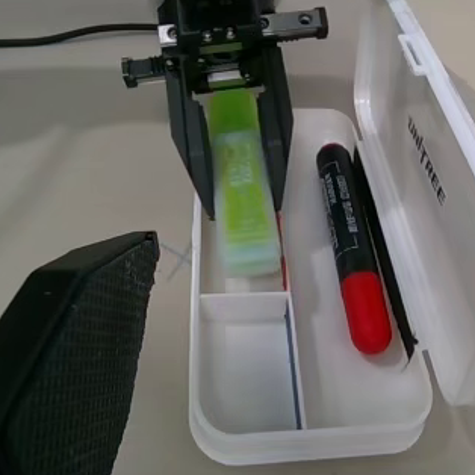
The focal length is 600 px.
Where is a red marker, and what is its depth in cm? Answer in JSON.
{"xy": [350, 244], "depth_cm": 25.6}
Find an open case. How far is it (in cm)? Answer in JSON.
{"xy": [445, 223], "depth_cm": 20.7}
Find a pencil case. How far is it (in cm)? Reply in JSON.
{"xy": [306, 404], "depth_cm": 21.7}
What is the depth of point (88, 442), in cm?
7.1
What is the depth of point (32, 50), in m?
0.393
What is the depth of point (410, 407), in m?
0.217
